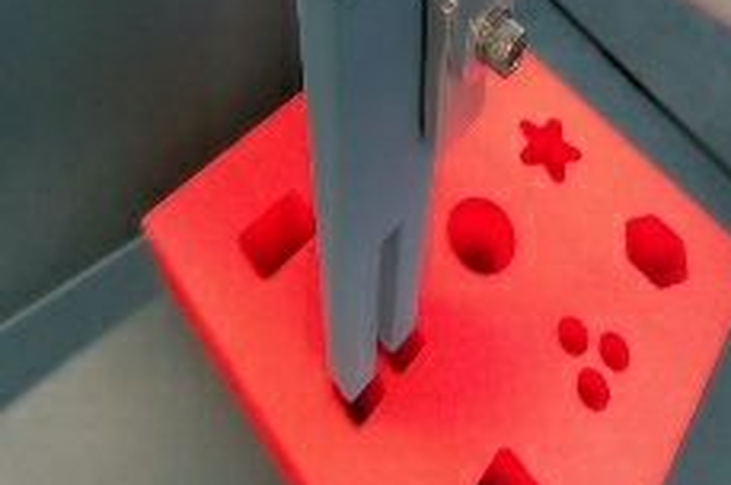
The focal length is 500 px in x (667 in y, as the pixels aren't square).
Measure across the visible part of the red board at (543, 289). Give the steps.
Physical span ≈ 24.1 cm
Opposite edges: (277, 455), (689, 199)
Span in the image = √((689 − 277)² + (455 − 199)²) = 485 px
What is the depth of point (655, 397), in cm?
22.6
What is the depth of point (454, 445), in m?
0.21
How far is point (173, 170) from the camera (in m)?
0.29
